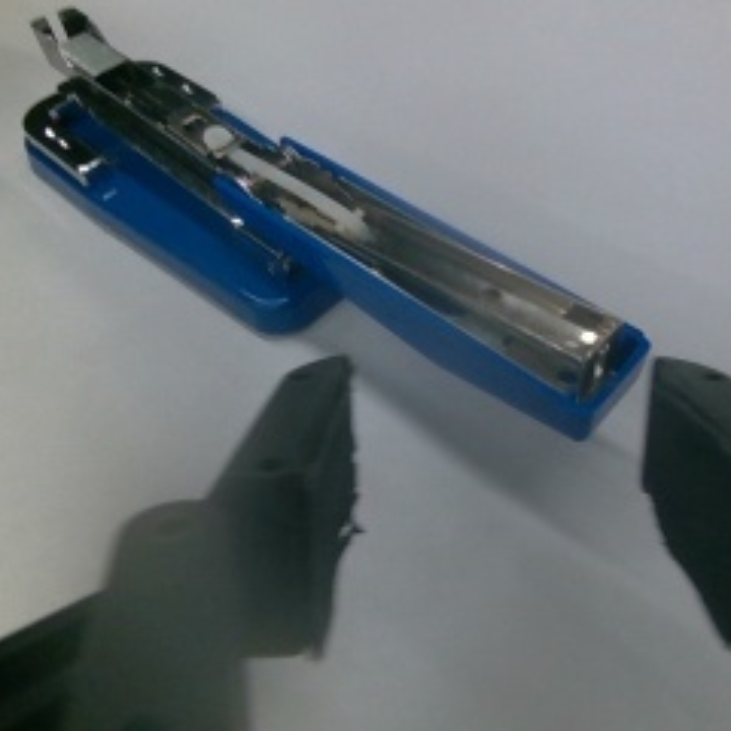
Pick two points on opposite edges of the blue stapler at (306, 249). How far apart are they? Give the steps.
Real size ≈ 4.8 cm
Endpoints: (260, 331), (350, 172)
Size in the image = √((350 − 260)² + (331 − 172)²) = 183 px
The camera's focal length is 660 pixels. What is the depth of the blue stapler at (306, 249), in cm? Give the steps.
Distance from the camera = focal length × real size / size in the image = 660 × 4.8 / 183 = 17.3 cm
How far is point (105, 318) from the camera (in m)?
0.18
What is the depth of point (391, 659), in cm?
13.0
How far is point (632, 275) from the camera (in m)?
0.19
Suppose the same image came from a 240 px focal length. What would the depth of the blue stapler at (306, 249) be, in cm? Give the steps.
Distance from the camera = focal length × real size / size in the image = 240 × 4.8 / 183 = 6.3 cm
